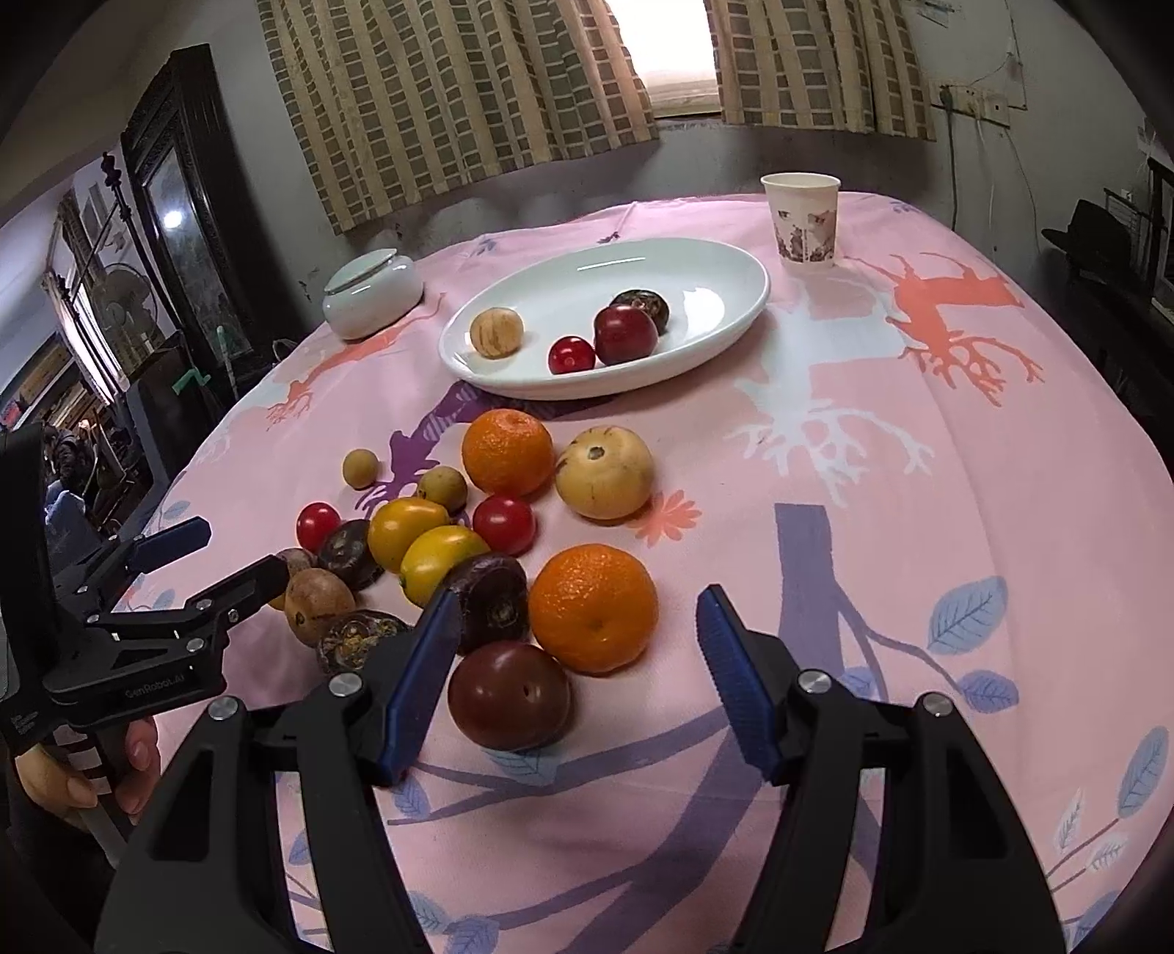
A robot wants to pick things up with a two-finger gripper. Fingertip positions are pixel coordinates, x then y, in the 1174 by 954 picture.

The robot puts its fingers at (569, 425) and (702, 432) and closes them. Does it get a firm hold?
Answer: No

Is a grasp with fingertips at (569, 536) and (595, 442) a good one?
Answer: Yes

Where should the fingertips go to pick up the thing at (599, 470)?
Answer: [[540, 507], [676, 465]]

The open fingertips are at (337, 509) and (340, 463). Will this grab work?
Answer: No

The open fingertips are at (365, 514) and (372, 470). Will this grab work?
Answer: No

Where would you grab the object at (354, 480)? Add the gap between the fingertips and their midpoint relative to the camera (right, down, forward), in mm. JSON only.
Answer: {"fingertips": [[349, 501], [379, 444]], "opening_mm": 54, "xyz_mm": [-147, -5, 281]}

